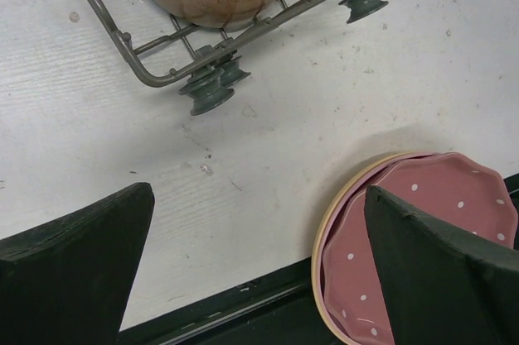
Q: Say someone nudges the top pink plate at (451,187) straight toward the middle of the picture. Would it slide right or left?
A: left
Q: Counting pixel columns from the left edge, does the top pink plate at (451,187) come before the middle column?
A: no
